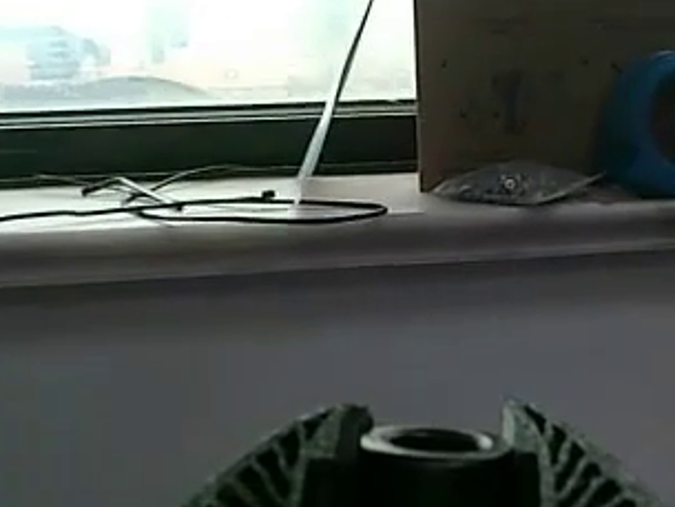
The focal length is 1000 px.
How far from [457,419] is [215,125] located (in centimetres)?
28.7

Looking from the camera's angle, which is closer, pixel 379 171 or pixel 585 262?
pixel 585 262

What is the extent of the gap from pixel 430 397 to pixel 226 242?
0.478ft

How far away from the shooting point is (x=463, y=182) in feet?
1.811

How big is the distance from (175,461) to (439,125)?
0.782ft

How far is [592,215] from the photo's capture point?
1.706 ft

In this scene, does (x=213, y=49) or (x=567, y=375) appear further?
(x=213, y=49)

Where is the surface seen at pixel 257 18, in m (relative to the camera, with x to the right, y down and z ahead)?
(-0.059, -0.177, 0.775)

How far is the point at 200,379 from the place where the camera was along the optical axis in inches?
21.89

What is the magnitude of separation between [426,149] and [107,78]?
0.305 m

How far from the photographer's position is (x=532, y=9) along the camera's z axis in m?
0.563

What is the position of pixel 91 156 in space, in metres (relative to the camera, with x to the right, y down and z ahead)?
(-0.167, -0.067, 0.715)

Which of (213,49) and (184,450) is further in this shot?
(213,49)

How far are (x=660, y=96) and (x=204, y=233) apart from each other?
0.269 metres

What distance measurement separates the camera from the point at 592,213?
52.0 cm

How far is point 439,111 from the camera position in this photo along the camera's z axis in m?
0.574

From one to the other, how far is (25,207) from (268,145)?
7.84 inches

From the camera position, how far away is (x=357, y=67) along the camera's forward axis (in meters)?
0.751

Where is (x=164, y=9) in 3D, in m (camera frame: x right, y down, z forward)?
(-0.127, -0.181, 0.772)

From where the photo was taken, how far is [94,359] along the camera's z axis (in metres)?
0.551

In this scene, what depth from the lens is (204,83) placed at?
78.0cm
